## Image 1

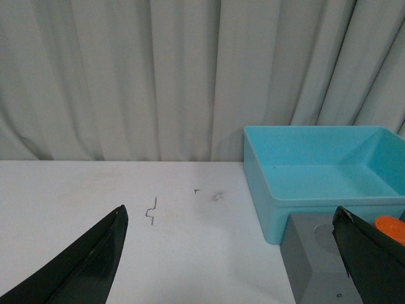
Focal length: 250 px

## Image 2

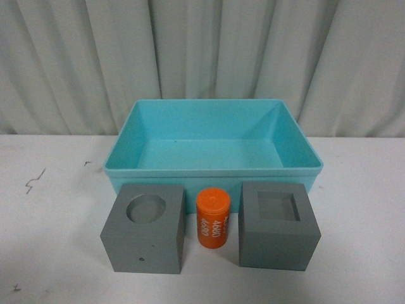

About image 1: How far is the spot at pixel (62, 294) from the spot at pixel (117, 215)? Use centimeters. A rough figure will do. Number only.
3
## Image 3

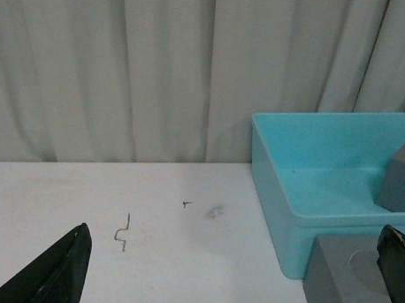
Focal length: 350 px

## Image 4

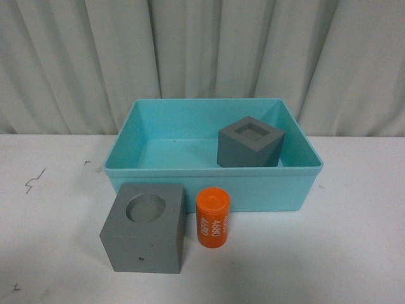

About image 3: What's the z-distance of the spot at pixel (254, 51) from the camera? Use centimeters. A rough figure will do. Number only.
48
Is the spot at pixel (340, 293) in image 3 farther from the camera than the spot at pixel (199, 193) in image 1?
no
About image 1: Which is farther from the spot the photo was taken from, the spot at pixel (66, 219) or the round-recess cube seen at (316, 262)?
spot at pixel (66, 219)
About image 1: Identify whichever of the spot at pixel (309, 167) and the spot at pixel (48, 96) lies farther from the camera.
spot at pixel (309, 167)
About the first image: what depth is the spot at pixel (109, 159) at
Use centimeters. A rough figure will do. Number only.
60
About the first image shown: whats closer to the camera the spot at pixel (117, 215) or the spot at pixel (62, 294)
spot at pixel (62, 294)
